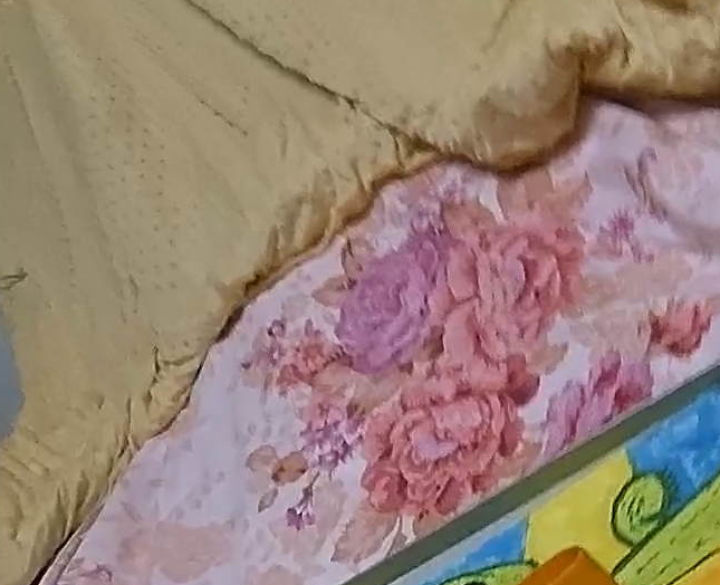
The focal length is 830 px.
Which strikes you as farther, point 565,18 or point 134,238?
point 134,238

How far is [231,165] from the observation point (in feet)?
2.92

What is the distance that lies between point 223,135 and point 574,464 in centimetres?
61.9

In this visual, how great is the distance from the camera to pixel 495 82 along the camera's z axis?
64.0 cm

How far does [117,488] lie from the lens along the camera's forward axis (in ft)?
2.55

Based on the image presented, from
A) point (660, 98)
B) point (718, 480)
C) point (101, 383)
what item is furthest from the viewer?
point (101, 383)

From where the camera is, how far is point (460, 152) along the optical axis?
2.349 ft

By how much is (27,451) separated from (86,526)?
21.5 cm

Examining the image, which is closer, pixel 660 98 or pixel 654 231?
pixel 654 231

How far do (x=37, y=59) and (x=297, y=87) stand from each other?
458 millimetres

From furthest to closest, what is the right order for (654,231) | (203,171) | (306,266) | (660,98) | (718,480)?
1. (203,171)
2. (306,266)
3. (660,98)
4. (654,231)
5. (718,480)

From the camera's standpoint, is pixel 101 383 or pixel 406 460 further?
pixel 101 383

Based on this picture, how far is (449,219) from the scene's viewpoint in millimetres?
705

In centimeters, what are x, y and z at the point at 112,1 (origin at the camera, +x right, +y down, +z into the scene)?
(-32.4, -39.5, 101.7)

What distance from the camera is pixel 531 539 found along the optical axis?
0.42 meters

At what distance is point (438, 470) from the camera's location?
55.7cm

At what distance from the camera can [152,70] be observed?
0.98 metres

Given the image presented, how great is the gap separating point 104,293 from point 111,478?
285mm

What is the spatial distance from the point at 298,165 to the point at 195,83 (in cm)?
22.5

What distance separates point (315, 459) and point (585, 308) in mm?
246

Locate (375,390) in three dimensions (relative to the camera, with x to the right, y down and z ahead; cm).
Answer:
(1.2, 7.8, 65.9)

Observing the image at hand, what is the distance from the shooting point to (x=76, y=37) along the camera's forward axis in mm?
1005

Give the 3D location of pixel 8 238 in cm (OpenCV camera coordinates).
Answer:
(-53.6, -10.4, 119.6)
